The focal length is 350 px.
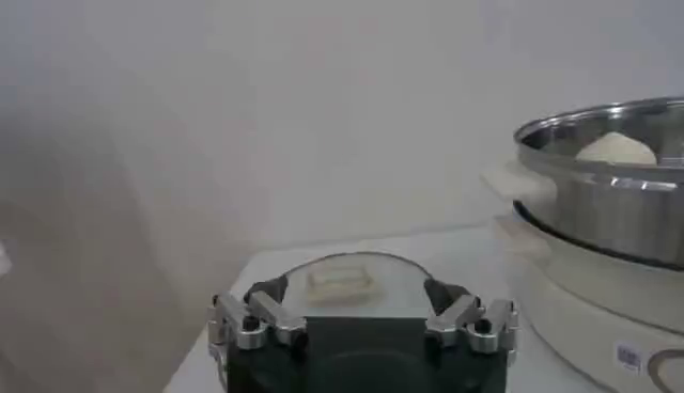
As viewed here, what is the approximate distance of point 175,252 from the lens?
30.20 inches

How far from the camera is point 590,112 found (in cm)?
42.9

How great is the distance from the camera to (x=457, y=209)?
0.657 metres

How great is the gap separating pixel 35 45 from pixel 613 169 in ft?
2.876

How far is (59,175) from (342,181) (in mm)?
590

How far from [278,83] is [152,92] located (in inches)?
9.42

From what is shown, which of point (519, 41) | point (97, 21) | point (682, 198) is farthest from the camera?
point (97, 21)

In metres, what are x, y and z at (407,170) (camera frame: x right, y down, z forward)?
(0.123, -0.048, 0.641)

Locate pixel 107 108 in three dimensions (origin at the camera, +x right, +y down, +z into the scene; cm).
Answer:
(-44.0, -16.7, 66.3)

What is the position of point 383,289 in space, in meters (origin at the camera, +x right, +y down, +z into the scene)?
(0.066, 0.142, 0.536)

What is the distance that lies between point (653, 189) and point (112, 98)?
782mm

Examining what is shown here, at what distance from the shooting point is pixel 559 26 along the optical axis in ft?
1.768

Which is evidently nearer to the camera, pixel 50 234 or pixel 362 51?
pixel 362 51

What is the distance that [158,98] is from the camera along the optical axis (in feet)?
2.119

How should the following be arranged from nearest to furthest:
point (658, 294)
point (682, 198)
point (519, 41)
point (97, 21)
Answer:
point (682, 198), point (658, 294), point (519, 41), point (97, 21)

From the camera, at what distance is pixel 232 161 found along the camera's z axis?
67.5cm

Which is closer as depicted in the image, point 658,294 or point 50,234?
point 658,294

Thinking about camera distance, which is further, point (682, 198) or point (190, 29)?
point (190, 29)

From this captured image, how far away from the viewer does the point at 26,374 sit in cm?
96.2

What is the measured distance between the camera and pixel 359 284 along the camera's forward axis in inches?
19.44

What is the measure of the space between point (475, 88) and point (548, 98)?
12.1 centimetres

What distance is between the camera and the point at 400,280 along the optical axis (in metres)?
0.551

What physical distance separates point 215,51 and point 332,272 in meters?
0.424
